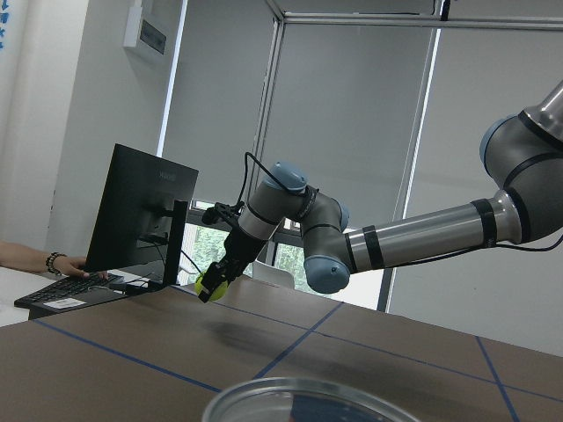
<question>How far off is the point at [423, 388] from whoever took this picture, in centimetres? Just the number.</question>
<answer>71.9</answer>
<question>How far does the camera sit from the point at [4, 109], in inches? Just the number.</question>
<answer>80.1</answer>
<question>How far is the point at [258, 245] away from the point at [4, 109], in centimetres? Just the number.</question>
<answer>191.4</answer>
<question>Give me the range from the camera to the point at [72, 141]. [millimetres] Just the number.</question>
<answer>2084</answer>
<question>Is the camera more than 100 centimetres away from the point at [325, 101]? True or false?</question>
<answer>true</answer>
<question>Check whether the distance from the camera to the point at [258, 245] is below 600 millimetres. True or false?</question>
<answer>false</answer>
